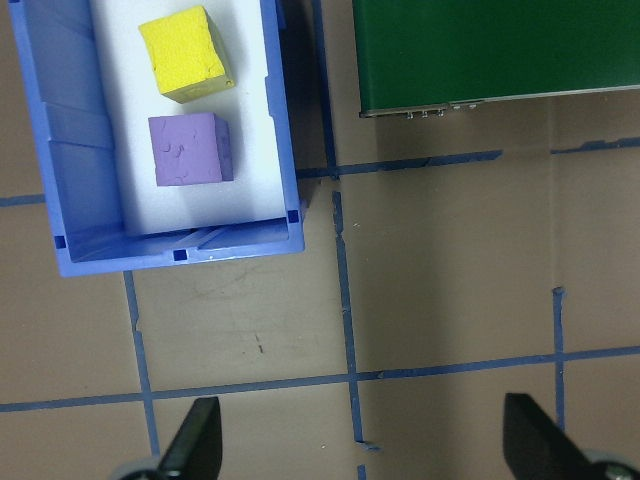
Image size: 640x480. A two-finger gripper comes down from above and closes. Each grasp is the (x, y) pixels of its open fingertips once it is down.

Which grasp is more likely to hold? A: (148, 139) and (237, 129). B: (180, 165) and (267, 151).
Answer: A

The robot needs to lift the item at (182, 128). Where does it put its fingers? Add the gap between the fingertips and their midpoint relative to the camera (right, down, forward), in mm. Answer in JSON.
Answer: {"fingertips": [[192, 196], [199, 107]], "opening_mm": 83, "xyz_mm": [-121, -83, 435]}

